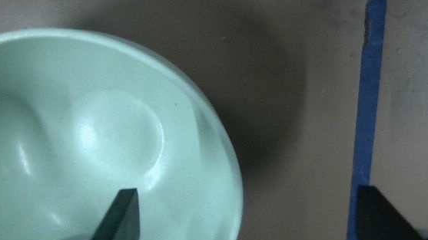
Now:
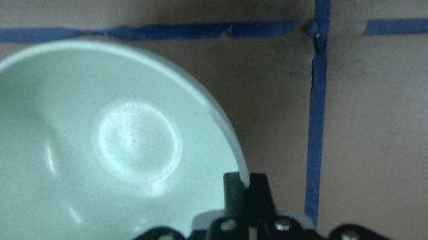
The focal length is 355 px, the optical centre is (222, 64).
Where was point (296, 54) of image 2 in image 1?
out of view
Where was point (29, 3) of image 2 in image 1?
out of view
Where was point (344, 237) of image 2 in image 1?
on the gripper
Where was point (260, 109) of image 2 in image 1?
[293, 72]
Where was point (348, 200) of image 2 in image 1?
[406, 192]
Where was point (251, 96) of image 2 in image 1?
[282, 56]
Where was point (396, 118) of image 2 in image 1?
out of view
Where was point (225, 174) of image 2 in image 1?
moved
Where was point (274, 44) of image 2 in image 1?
out of view
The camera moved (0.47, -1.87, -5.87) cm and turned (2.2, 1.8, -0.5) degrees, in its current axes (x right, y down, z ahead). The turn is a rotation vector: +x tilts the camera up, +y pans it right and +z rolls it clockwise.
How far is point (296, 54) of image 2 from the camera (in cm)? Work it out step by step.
Same point in image 1: out of view, so can't triangulate
Estimated depth ≈ 23.0 cm
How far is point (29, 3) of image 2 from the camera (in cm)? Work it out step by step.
Same point in image 1: out of view, so can't triangulate
Estimated depth ≈ 22.1 cm
